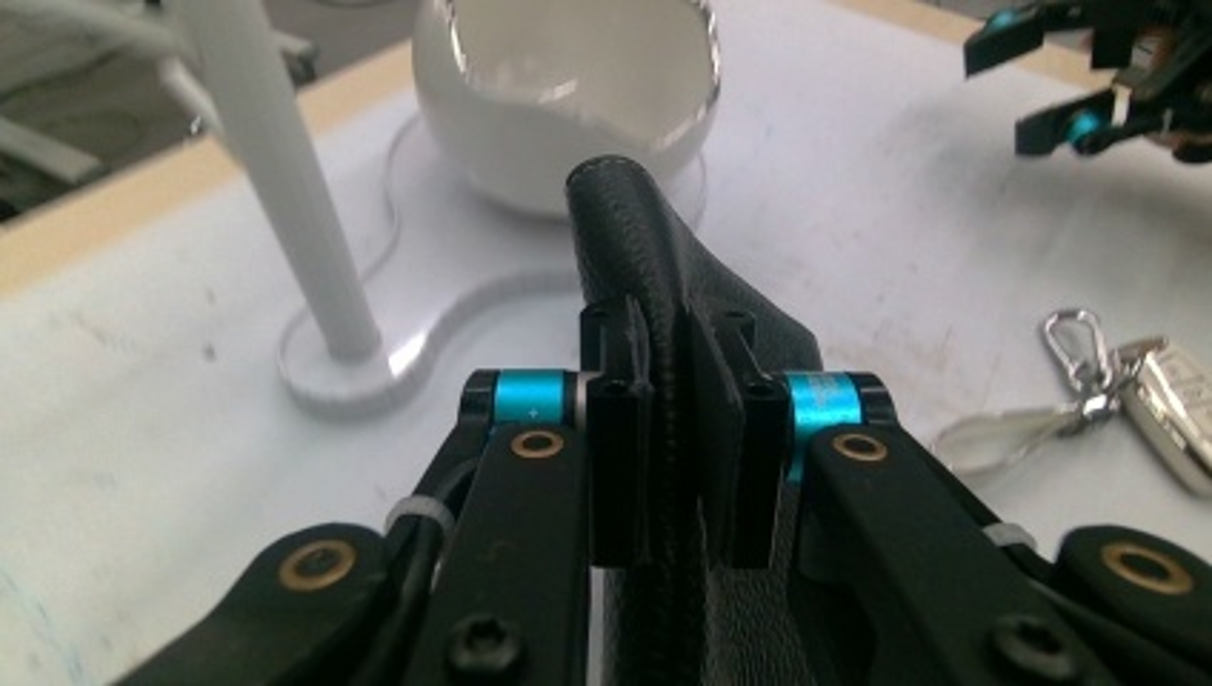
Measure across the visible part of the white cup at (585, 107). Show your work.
Actual span ≈ 12.0 cm
Edge pixels: (421, 107), (713, 107)
Span in pixels = 713 - 421 = 292 px
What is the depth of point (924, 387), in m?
0.267
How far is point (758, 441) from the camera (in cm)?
8.1
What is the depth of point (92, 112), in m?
1.365
